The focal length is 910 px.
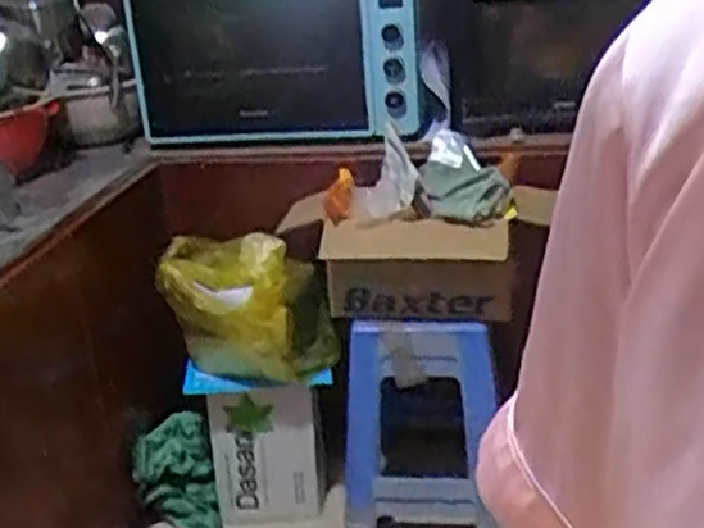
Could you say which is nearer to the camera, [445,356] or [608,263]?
[608,263]

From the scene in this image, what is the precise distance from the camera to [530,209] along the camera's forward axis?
1690 millimetres

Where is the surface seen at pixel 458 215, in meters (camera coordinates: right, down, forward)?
(0.193, -0.087, 1.660)

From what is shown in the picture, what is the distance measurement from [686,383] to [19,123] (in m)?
1.85

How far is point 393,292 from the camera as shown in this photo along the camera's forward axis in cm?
174.5

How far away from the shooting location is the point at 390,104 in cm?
183.0

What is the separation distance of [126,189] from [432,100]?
0.66 metres

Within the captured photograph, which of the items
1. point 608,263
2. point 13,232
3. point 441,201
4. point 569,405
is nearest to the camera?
point 608,263

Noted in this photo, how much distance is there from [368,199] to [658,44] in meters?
1.44

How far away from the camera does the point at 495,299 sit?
5.777 ft

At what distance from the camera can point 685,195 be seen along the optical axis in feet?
0.78

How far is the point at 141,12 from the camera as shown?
1696mm

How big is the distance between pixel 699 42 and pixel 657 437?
0.10 metres

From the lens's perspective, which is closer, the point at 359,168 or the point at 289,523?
the point at 359,168

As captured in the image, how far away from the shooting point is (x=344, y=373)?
1.87 m

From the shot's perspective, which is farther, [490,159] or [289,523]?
[289,523]

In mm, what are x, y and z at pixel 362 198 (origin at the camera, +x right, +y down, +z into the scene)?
(19, -123, 1690)

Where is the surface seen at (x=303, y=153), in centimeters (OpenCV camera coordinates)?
(-10.0, -22.7, 185.6)

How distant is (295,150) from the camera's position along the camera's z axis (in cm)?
184.6

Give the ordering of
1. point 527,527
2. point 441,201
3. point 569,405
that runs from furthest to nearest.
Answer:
point 441,201 > point 527,527 > point 569,405

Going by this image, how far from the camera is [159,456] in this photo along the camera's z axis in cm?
193.3

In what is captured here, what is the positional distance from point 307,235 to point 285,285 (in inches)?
4.16

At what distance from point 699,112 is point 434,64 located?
157.9 cm
